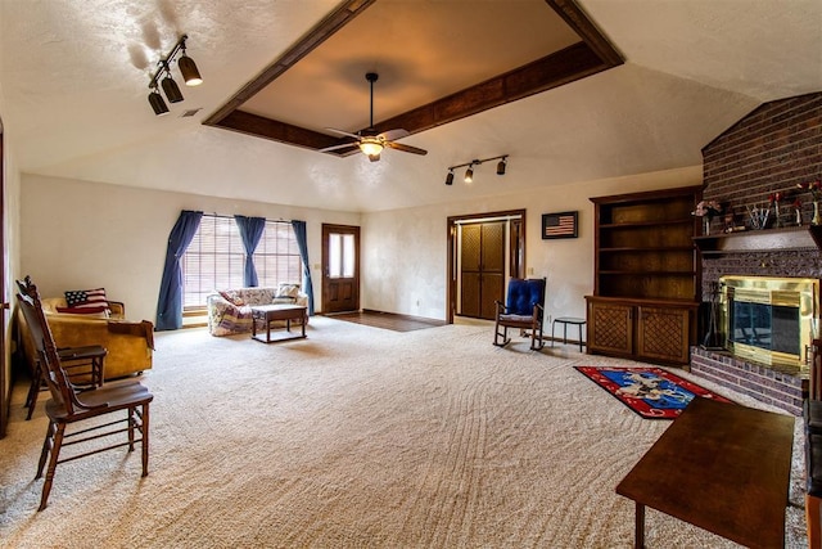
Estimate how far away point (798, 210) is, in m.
3.44
